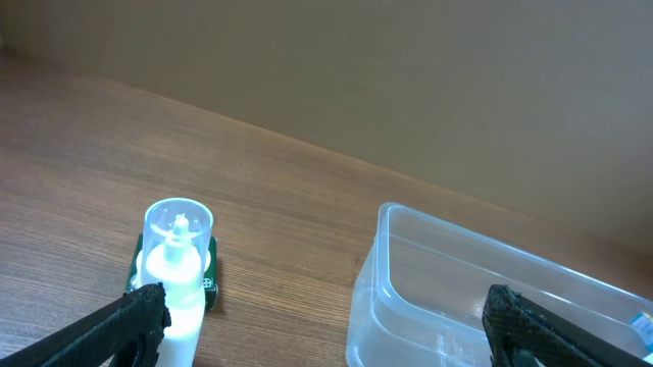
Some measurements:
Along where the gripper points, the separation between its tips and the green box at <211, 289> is 0.126 m.
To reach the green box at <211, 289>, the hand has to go left.
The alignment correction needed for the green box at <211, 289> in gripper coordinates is 0.090 m left and 0.117 m down.
